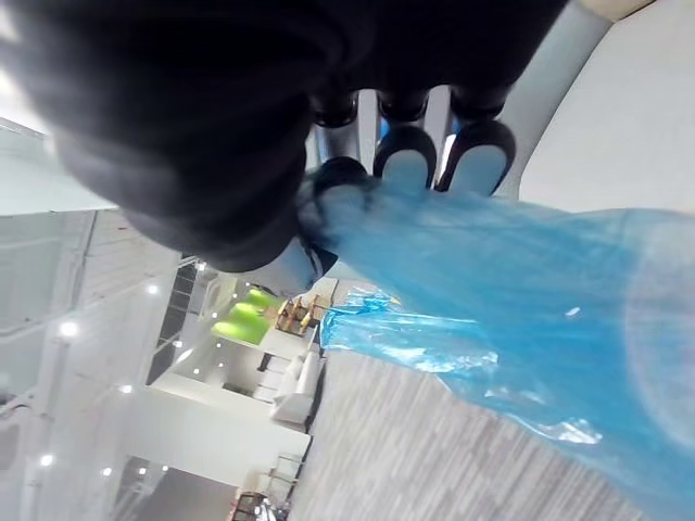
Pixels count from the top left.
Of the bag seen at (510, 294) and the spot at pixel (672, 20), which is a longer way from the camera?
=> spot at pixel (672, 20)
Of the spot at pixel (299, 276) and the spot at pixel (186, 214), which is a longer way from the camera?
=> spot at pixel (299, 276)
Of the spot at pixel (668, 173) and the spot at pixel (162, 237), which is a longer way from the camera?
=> spot at pixel (668, 173)
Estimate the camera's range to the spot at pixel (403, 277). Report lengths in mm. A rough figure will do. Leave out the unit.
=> 90
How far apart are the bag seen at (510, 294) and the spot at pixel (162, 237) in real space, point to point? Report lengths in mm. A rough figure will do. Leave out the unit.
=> 82
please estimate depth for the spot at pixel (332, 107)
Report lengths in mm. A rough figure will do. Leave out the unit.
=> 77
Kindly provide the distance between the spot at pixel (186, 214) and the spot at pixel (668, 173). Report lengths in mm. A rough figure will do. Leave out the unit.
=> 587
